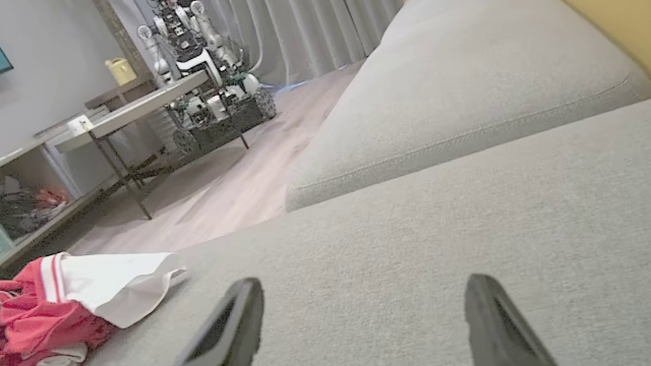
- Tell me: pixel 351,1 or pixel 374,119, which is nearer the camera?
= pixel 374,119
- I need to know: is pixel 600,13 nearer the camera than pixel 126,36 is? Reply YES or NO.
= YES
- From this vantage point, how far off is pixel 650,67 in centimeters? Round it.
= 65
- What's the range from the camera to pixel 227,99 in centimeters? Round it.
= 310
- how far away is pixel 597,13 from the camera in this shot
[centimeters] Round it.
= 88
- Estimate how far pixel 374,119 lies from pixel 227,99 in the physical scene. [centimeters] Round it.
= 241
